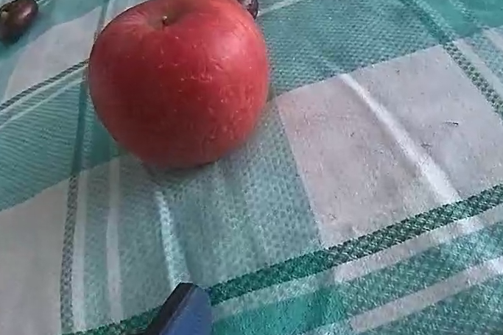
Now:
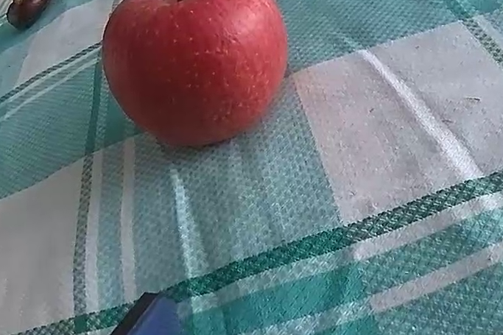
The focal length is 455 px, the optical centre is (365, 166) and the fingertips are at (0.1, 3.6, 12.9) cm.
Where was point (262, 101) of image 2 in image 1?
[245, 125]
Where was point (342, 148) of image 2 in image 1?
[323, 172]
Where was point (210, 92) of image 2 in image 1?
[195, 116]
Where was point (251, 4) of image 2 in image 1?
[235, 30]
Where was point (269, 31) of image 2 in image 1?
[252, 56]
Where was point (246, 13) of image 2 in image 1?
[230, 39]
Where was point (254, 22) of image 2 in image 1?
[238, 47]
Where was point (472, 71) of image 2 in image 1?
[451, 95]
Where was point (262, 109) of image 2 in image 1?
[245, 133]
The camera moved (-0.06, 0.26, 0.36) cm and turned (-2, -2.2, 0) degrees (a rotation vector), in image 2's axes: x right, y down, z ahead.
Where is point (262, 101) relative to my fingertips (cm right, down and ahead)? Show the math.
In image 1: (245, 125)
Lens distortion: small
Corrected for the turn = (245, 125) rotated by (2, 2.2, 0) degrees = (263, 109)
Parallax in y = 109 - 101 = 8 px, too small to triangulate
Estimated depth ~ 15.3 cm
Right of the camera = (x - centre x) * depth / focal length = (262 - 365) * 15.3 / 455 = -3.5 cm
Down from the camera = (y - centre y) * depth / focal length = (101 - 166) * 15.3 / 455 = -2.2 cm
From the fingertips = (right, down, depth) - fingertips = (-3.5, -2.2, 15.3) - (0.1, 3.6, 12.9) = (-3.6, -5.8, 2.4) cm
Between the fingers? no
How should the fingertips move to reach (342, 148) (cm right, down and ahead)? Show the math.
In image 1: (323, 172)
Lens distortion: small
Corrected for the turn = (323, 172) rotated by (2, 2.2, 0) degrees = (341, 156)
Parallax in y = 156 - 148 = 8 px, too small to triangulate
Estimated depth ~ 15.5 cm
Right of the camera = (x - centre x) * depth / focal length = (342 - 365) * 15.5 / 455 = -0.8 cm
Down from the camera = (y - centre y) * depth / focal length = (148 - 166) * 15.5 / 455 = -0.6 cm
From the fingertips = (right, down, depth) - fingertips = (-0.8, -0.6, 15.5) - (0.1, 3.6, 12.9) = (-0.9, -4.2, 2.6) cm
Between the fingers? no
